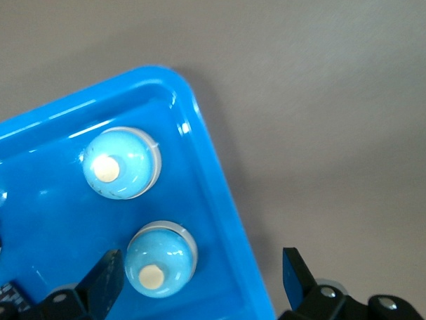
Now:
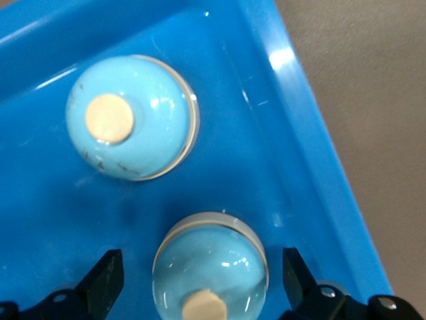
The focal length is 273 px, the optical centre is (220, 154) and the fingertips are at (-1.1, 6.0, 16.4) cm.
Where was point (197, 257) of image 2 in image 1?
[152, 246]
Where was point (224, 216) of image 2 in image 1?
[171, 223]
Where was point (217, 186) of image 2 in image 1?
[170, 204]
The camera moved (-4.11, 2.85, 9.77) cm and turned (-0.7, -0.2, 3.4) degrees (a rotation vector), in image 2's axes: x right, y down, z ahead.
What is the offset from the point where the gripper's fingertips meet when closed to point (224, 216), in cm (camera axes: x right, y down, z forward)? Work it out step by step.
In image 1: (171, 223)
Lens distortion: small
With the camera's turn undone = (171, 223) rotated by (0.7, 0.2, -3.4) degrees = (176, 222)
Shift in x = 176 - 224 = -48 px
Pixels from centre = 176 - 220 = -44 px
Depth = (focal length * move right - pixels from centre * move ahead) / shift = (273 * (-4.11) - (-44) * 9.77) / (-48) = (-1122.03 - (-429.88)) / (-48) = -692.15 / (-48) = 14.4 cm
Right of the camera = (x - centre x) * depth / focal length = (224 - 220) * 14.4 / 273 = 0.2 cm
Down from the camera = (y - centre y) * depth / focal length = (216 - 154) * 14.4 / 273 = 3.3 cm
From the fingertips = (right, down, depth) - fingertips = (0.2, 3.3, 14.4) - (-1.1, 6.0, 16.4) = (1.3, -2.7, -2.0) cm
Would closing now pinch that exact spot? no
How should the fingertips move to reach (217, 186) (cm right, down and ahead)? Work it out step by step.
In image 1: (170, 204)
Lens distortion: small
With the camera's turn undone = (170, 204) rotated by (0.7, 0.2, -3.4) degrees = (174, 203)
Shift in x = 174 - 217 = -43 px
Pixels from centre = 174 - 220 = -46 px
Depth = (focal length * move right - pixels from centre * move ahead) / shift = (273 * (-4.11) - (-46) * 9.77) / (-43) = (-1122.03 - (-449.42)) / (-43) = -672.61 / (-43) = 15.6 cm
Right of the camera = (x - centre x) * depth / focal length = (217 - 220) * 15.6 / 273 = -0.2 cm
Down from the camera = (y - centre y) * depth / focal length = (186 - 154) * 15.6 / 273 = 1.8 cm
From the fingertips = (right, down, depth) - fingertips = (-0.2, 1.8, 15.6) - (-1.1, 6.0, 16.4) = (0.9, -4.2, -0.8) cm
Would closing now pinch that exact spot? no
